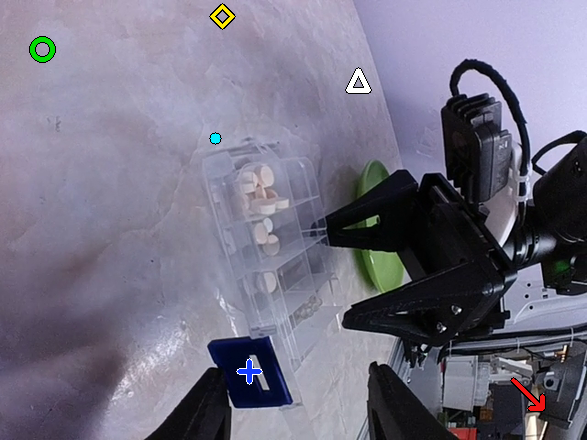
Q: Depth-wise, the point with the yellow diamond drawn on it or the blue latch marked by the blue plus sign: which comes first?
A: The blue latch marked by the blue plus sign, it seems.
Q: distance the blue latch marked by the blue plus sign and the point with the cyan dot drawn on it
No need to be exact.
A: Straight line: 11 cm.
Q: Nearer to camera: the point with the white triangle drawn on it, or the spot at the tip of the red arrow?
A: The point with the white triangle drawn on it is in front.
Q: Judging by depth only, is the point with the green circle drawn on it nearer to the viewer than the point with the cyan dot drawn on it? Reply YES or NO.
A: YES.
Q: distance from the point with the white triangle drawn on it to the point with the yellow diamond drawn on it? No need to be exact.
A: Looks like 27 cm.
